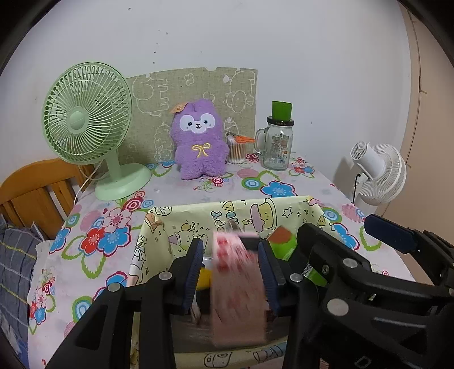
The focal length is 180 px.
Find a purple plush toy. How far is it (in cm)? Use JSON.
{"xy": [200, 142], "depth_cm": 39.6}
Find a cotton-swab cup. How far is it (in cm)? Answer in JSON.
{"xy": [237, 150], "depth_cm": 47.4}
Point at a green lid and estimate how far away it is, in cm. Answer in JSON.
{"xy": [282, 111], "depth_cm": 38.1}
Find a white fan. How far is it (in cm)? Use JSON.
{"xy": [377, 173], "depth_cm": 51.1}
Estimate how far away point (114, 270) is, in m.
0.210
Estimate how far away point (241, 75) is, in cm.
42.2
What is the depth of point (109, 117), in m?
0.239
